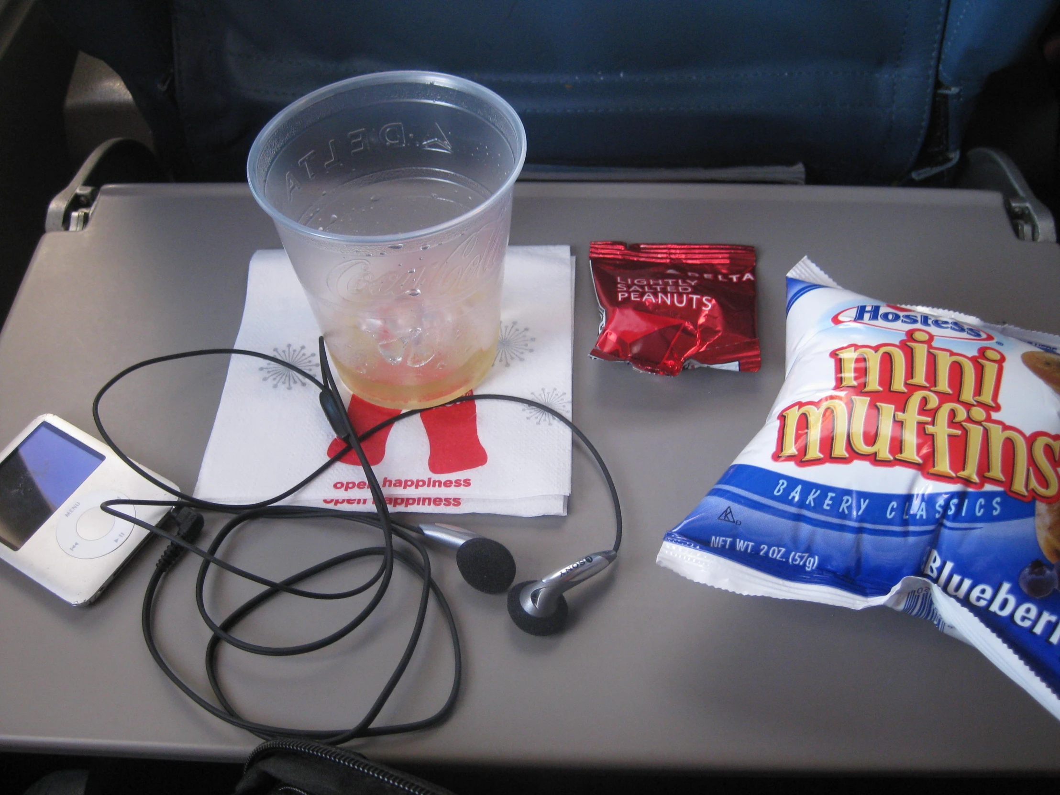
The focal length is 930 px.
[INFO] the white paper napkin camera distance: 12 inches
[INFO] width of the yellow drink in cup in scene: 3 inches
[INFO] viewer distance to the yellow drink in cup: 13 inches
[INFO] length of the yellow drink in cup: 4 inches
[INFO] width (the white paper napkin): 5 inches
